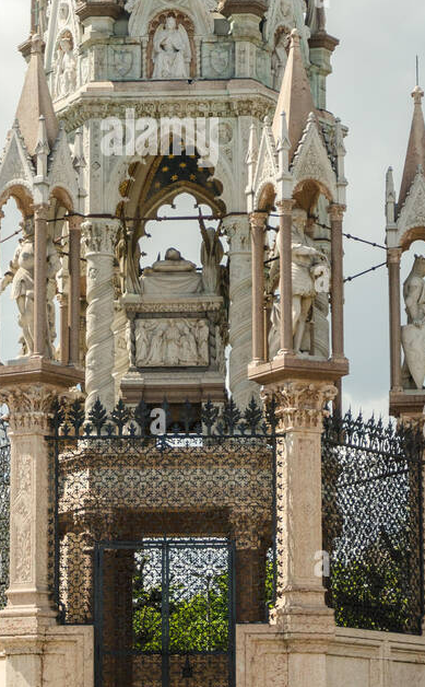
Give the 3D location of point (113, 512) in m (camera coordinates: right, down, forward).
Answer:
(-1.43, 2.42, 30.98)

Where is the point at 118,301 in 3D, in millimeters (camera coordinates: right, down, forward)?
(-1567, -700, 35702)

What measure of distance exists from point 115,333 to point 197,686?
6924 millimetres

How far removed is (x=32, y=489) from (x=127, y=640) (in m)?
3.51

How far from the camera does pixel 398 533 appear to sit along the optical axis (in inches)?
1267

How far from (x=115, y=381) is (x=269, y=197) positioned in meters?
5.39

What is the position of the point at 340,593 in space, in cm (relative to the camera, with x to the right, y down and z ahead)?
(181, 353, 3070)

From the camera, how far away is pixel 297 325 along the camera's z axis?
3076cm

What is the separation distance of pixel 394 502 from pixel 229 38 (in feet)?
26.4

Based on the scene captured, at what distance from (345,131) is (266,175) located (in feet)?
19.1

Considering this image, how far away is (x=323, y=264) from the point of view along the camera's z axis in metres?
31.1

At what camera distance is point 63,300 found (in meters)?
34.5

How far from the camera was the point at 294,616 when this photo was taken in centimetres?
2947

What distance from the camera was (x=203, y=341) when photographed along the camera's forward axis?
116 ft

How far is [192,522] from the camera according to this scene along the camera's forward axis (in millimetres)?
32372

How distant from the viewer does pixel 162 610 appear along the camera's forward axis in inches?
1162

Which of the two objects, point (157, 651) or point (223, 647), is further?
point (223, 647)

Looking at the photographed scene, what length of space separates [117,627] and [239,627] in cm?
338

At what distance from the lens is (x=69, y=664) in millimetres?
29776
